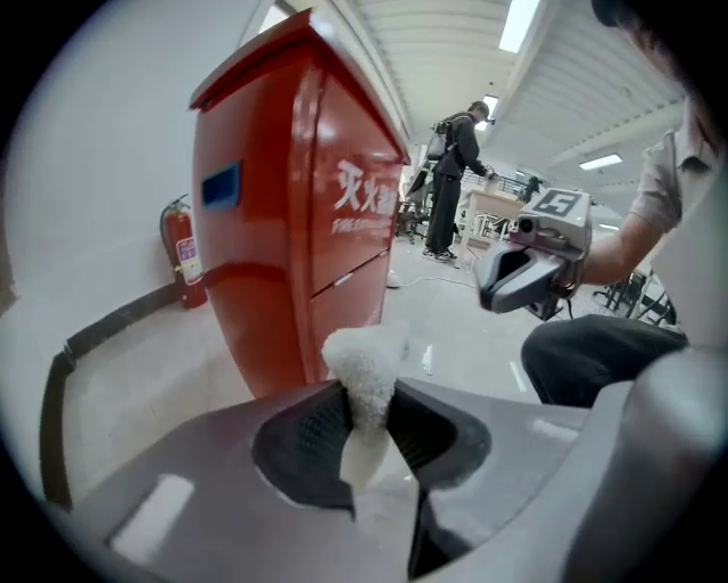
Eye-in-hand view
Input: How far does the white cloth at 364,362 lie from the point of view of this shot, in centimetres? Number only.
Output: 8.8
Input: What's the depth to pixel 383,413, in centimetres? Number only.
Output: 8.7
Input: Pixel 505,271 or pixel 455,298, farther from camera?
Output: pixel 455,298
